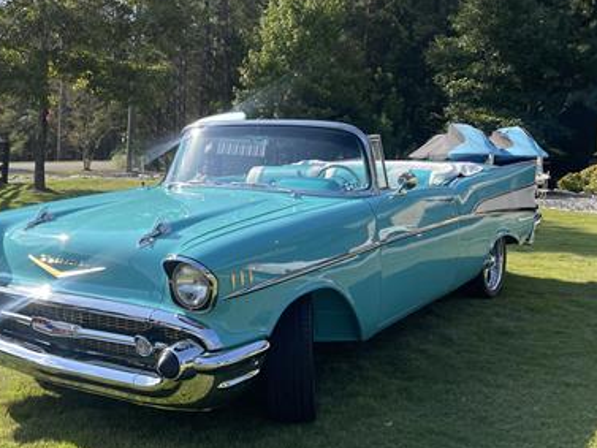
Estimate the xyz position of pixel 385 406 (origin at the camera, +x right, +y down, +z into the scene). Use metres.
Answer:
(0.47, 1.00, 4.09)

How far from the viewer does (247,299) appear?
130 inches

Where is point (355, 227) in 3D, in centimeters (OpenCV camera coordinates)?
(32, 1, 411)

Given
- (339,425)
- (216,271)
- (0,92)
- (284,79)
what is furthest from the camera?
(284,79)

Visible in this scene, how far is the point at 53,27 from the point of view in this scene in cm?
1497

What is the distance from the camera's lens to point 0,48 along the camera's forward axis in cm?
1501

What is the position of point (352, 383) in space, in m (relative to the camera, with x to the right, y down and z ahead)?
(0.31, 0.95, 4.43)

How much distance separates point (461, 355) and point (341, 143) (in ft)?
5.52

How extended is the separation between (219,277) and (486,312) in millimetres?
3707

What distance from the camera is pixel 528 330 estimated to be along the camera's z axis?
19.0 feet

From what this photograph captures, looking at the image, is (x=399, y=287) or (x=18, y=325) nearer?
(x=18, y=325)

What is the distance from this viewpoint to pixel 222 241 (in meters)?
3.29

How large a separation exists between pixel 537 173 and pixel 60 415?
216 inches

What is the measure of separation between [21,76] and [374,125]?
51.1 feet

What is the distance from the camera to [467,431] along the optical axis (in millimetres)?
3810

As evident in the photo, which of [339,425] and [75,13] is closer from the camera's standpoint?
[339,425]

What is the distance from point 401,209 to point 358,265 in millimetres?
705

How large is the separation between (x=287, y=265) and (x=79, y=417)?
1.39 m

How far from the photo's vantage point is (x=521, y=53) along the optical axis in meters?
27.6

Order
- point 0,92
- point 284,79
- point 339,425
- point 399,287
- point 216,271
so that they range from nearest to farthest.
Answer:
point 216,271, point 339,425, point 399,287, point 0,92, point 284,79

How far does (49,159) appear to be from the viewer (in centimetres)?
4581

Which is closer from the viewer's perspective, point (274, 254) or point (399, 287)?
point (274, 254)

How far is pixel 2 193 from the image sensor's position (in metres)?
14.7
